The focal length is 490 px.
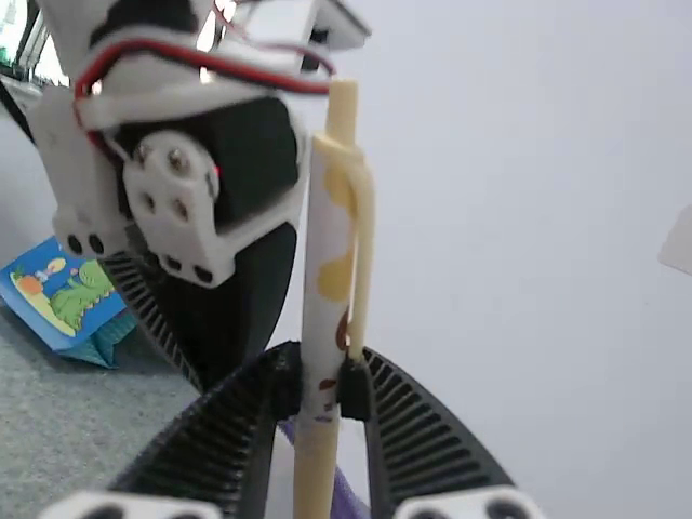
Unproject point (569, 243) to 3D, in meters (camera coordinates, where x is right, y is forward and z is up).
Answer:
(0.217, 0.498, 0.016)

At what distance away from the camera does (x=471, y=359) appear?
0.49 meters

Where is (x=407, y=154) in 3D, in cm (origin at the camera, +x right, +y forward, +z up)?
(6.1, 58.4, 12.7)

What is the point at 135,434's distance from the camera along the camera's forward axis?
40.4cm

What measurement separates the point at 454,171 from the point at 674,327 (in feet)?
0.87

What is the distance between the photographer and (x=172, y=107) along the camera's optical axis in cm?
13.8

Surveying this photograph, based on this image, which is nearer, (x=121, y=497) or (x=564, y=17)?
(x=121, y=497)

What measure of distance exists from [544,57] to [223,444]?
2.005 feet

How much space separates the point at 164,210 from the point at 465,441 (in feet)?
0.36

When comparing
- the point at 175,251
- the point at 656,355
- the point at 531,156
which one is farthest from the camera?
the point at 531,156

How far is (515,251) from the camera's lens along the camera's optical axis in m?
0.51

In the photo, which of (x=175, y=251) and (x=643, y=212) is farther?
(x=643, y=212)

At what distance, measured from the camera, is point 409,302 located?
533 mm

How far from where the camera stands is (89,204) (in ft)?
0.56

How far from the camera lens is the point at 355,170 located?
4.09 inches

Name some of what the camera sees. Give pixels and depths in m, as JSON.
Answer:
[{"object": "cream pen", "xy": [325, 271], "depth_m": 0.112}]

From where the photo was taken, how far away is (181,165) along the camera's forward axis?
0.14 metres

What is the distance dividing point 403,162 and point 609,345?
0.29 m
